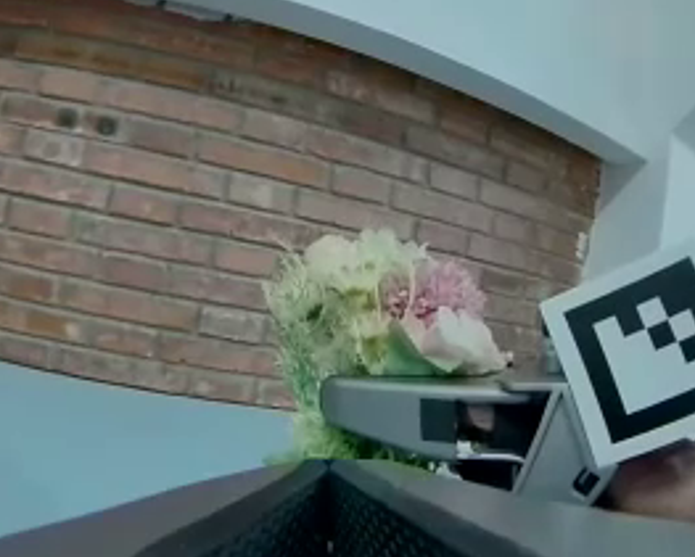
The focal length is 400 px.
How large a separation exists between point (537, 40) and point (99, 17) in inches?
31.11

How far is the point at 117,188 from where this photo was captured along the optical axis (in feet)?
1.946

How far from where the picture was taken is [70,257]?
582mm

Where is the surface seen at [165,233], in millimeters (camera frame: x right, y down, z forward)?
(-306, -75, 628)

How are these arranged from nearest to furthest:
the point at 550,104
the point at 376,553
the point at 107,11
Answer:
1. the point at 376,553
2. the point at 107,11
3. the point at 550,104

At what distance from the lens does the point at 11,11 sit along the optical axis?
48.0 centimetres

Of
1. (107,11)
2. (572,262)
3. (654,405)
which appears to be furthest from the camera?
(572,262)

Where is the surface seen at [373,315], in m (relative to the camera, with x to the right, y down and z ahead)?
(0.014, 0.019, 0.207)

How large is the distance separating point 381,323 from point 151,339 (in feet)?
1.872

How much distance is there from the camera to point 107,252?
60.1cm

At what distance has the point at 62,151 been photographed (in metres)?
0.555

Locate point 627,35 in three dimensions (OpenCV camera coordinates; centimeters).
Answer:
(63.2, -53.3, 70.8)

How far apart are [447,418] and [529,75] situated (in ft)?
2.312

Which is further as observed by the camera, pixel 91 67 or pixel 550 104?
pixel 550 104

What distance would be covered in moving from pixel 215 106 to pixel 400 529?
0.688 meters

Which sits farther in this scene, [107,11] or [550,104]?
[550,104]

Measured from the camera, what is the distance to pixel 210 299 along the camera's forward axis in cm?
66.5

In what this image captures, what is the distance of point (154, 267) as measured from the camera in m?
0.629

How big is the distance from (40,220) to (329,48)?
59.3cm

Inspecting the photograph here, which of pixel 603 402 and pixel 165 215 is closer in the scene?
pixel 603 402

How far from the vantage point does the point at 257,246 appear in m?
0.679

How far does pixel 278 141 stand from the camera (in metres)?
0.665

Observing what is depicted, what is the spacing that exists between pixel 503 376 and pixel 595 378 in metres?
0.041
